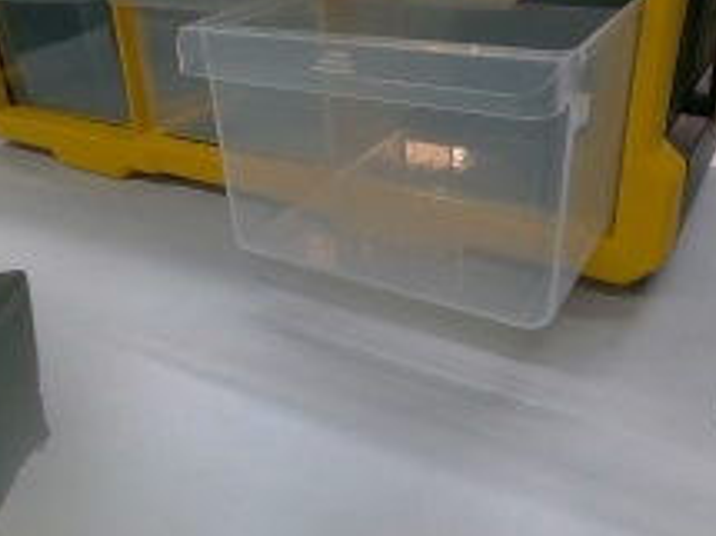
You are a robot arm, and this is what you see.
(1) Tell me the distance from the camera to the spot at [567, 367]. (in metres) Just the number.
Solution: 0.233
(2) Tell me the distance from the camera to the spot at [607, 128]. (in metres) Just the number.
Solution: 0.217
(3) Tell me the distance from the camera to the spot at [258, 284]. (in metres) Just the number.
Solution: 0.284
(4) Tell me the distance from the camera to the spot at [447, 191]. (in metres) Just the number.
Solution: 0.200
(5) Tell me the distance from the camera to the spot at [481, 507]. (in metres) Just the number.
Solution: 0.186
